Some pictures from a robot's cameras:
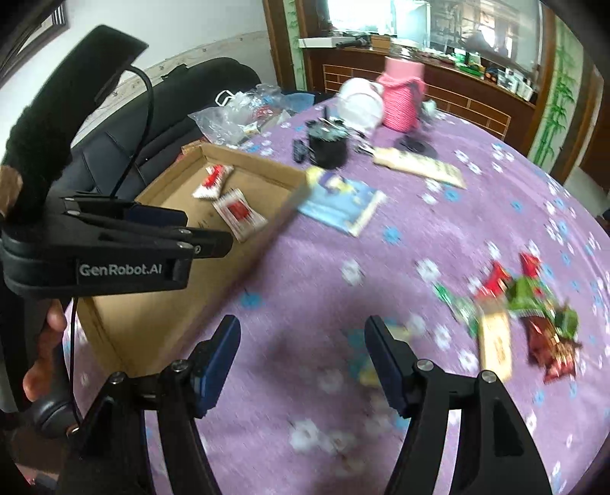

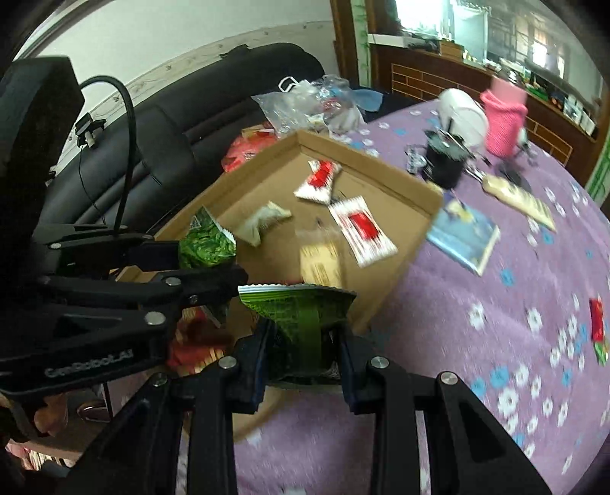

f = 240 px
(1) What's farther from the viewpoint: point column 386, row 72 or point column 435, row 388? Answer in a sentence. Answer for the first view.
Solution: Of the pair point column 386, row 72 and point column 435, row 388, the one farther out is point column 386, row 72.
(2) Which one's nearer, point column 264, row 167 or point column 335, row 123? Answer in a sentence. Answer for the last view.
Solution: Measured from the camera, the closer of point column 264, row 167 and point column 335, row 123 is point column 264, row 167.
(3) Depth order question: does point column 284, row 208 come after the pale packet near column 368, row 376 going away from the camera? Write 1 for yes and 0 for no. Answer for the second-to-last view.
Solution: 1
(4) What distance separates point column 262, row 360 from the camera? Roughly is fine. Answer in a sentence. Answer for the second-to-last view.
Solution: The camera sees point column 262, row 360 at a depth of 183 mm.
